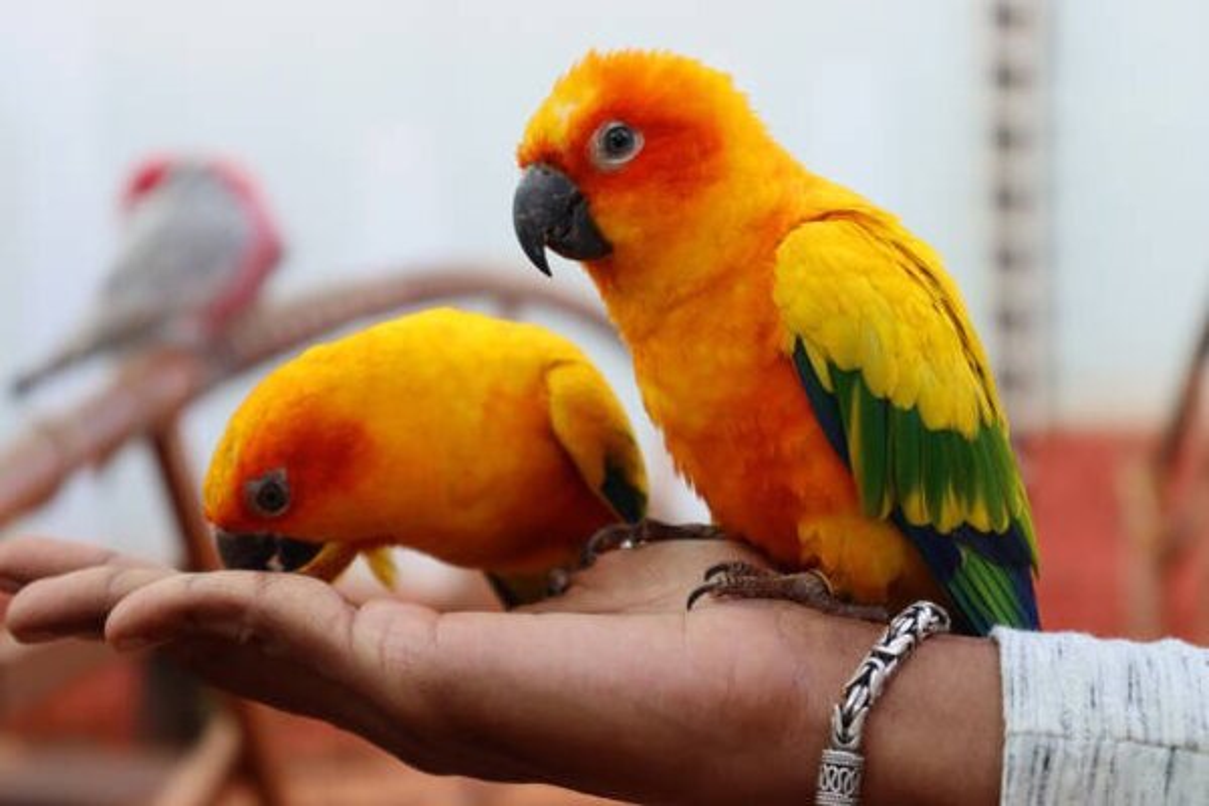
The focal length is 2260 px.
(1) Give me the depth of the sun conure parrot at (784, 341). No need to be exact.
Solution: about 572 mm
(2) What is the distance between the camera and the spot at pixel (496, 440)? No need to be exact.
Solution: about 630 mm
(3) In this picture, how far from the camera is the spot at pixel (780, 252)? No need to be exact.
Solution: about 574 mm
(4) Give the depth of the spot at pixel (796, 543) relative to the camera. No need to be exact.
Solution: about 591 mm
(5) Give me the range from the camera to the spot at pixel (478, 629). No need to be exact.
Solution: about 527 mm
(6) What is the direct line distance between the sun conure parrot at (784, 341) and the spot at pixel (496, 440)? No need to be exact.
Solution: about 99 mm
